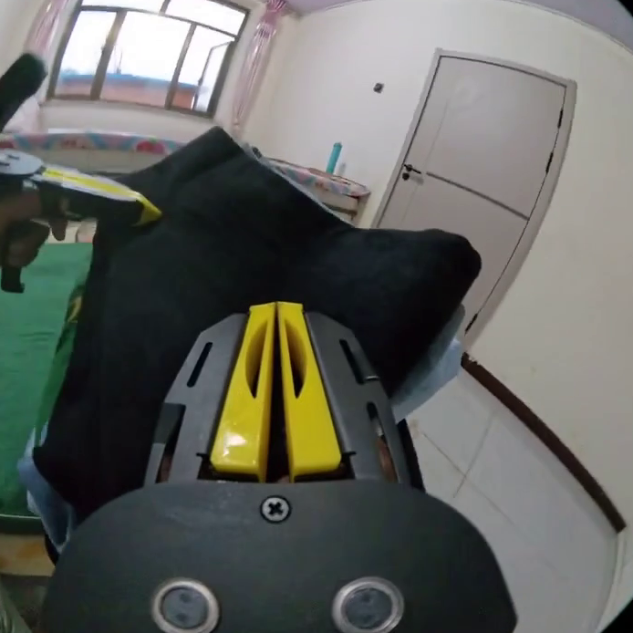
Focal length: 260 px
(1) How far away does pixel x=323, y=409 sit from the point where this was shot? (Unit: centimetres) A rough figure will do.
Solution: 7 centimeters.
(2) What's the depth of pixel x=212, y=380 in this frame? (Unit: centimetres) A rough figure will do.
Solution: 8 centimeters.
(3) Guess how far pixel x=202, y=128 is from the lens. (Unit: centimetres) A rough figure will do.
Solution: 259 centimeters.
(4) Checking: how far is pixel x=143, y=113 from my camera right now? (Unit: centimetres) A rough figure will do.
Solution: 204 centimeters.
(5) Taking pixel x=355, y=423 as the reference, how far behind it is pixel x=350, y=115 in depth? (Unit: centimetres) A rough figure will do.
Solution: 209 centimeters.
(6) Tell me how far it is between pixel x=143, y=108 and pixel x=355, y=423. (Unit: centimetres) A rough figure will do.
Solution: 377 centimeters.
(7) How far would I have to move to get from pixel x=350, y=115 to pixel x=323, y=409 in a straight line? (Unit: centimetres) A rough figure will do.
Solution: 296 centimeters.
